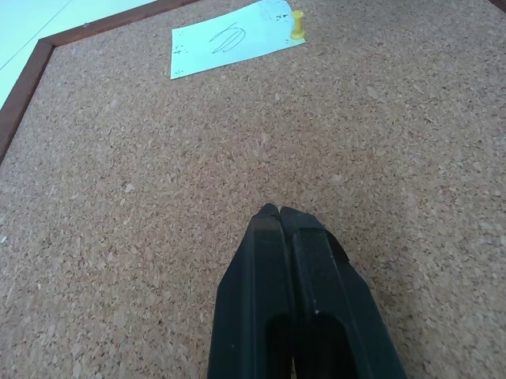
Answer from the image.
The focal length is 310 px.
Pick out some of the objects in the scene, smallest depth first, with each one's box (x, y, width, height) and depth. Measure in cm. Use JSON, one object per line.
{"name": "cork board", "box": [0, 0, 506, 378], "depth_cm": 13.0}
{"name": "yellow push pin", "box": [290, 10, 14, 29], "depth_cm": 16.6}
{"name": "white paper note", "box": [171, 0, 134, 79], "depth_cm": 17.8}

